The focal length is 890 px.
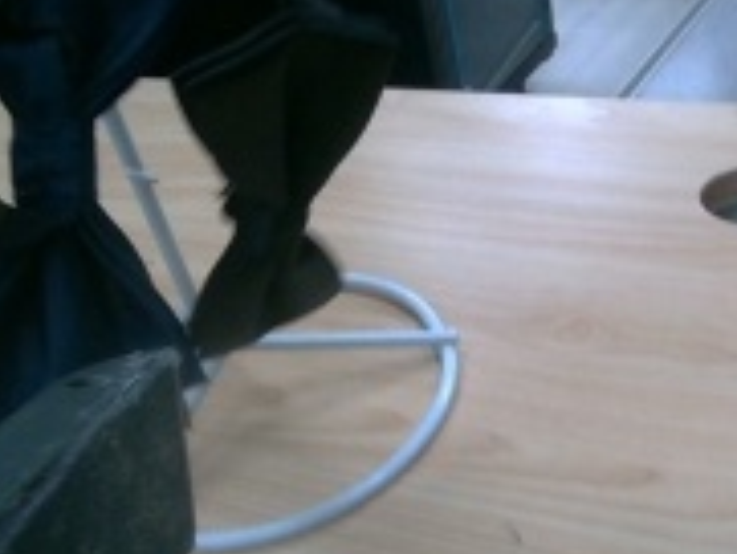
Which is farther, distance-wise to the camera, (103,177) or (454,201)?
(103,177)

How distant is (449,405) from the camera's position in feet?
0.94

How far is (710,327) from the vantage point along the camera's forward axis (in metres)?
0.29

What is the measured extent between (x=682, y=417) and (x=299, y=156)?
0.14m

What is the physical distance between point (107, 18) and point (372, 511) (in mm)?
148

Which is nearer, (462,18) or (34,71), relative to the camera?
(34,71)

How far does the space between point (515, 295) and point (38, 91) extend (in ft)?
0.63

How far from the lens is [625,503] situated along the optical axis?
23.8 centimetres

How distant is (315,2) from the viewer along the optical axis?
0.655ft

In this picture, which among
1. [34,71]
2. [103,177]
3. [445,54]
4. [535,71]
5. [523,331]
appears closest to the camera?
[34,71]

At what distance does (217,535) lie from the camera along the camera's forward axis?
0.26m

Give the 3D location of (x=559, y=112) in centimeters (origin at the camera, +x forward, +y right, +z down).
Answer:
(45.5, 10.0, -8.5)

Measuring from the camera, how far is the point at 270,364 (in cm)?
33.1

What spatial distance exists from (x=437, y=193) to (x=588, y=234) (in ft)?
0.27

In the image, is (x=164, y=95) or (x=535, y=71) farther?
(x=535, y=71)

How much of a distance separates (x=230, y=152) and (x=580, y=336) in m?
0.14

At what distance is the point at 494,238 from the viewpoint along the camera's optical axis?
0.37m

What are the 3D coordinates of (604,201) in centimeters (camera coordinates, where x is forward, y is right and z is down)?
(37.3, 10.2, -3.2)

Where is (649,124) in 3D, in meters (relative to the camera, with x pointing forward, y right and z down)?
(0.423, 0.137, -0.075)

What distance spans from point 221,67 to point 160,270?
0.22 metres

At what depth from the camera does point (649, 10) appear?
2385 mm

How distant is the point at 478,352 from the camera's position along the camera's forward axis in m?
0.31

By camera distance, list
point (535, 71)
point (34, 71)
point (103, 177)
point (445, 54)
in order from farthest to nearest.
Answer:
point (535, 71) → point (445, 54) → point (103, 177) → point (34, 71)
